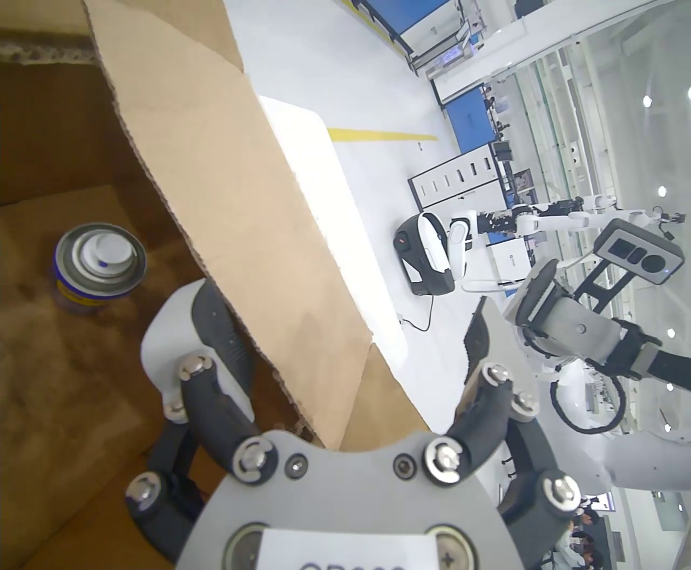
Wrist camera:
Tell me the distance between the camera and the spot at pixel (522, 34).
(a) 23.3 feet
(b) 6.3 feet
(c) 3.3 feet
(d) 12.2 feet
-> (d)
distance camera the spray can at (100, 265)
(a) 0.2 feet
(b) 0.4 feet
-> (b)
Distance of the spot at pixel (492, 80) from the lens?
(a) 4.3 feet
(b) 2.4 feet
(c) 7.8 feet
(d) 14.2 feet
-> (d)
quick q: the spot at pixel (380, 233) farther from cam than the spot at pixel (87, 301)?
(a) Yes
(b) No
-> (a)
